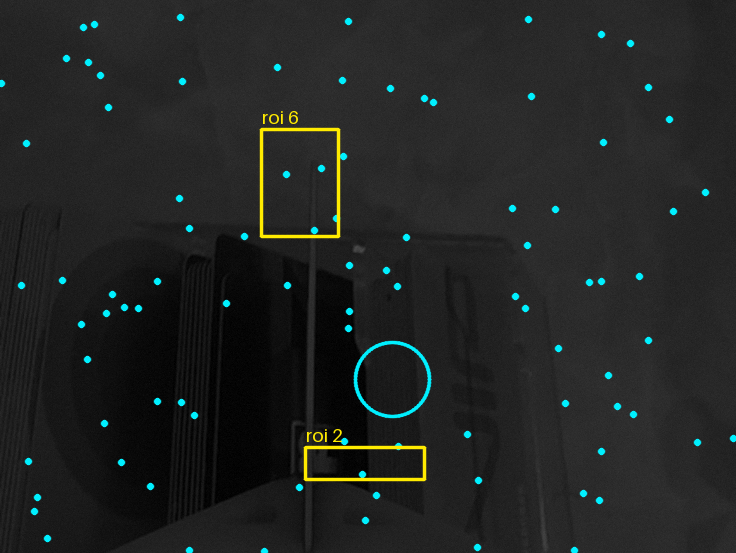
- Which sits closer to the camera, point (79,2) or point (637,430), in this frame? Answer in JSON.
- {"answer": "point (637,430)"}
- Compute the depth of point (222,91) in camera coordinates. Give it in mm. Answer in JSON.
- {"answer_mm": 214}
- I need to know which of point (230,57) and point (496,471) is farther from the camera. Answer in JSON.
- {"answer": "point (230,57)"}
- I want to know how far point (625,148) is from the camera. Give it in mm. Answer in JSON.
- {"answer_mm": 208}
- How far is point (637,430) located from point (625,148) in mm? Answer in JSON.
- {"answer_mm": 83}
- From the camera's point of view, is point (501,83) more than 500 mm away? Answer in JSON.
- {"answer": false}
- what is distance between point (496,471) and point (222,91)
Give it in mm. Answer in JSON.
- {"answer_mm": 142}
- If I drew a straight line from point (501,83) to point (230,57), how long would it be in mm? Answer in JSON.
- {"answer_mm": 88}
